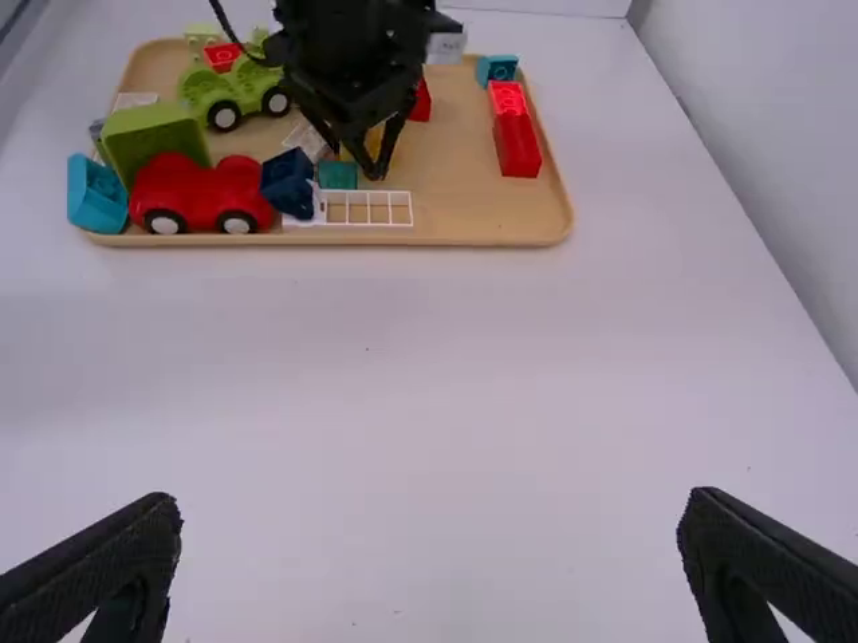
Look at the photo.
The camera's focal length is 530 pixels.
Question: Compute the distance along the gripper's forward axis from the finger tips to the tray at (469, 216).
1) 35.3 cm
2) 19.7 cm
Answer: 1

Question: Tell me whether the tray at (469, 216) is left or right of the end effector.
1) left
2) right
Answer: 2

